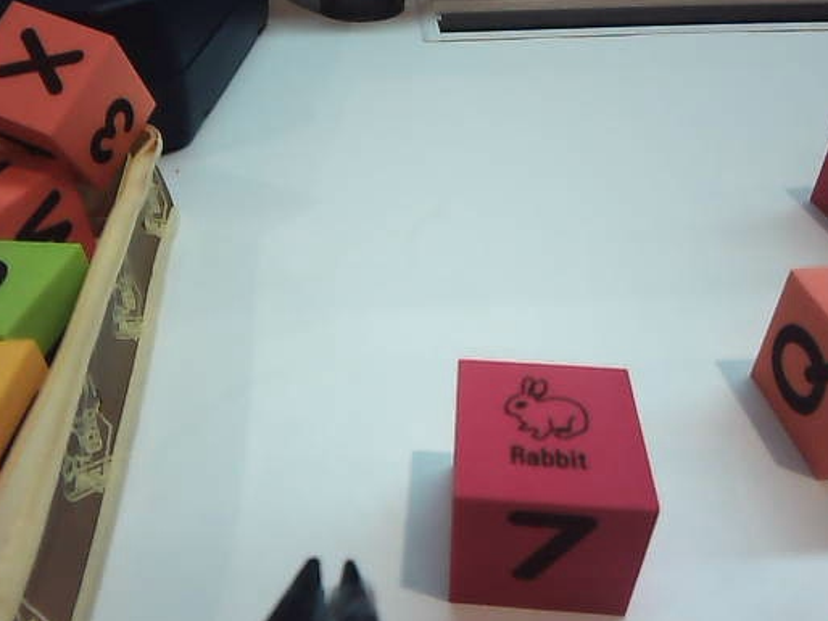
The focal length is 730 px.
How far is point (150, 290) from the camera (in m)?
0.324
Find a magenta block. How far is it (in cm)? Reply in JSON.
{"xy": [553, 499], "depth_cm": 18.3}
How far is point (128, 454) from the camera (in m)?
0.259
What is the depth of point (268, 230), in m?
0.370
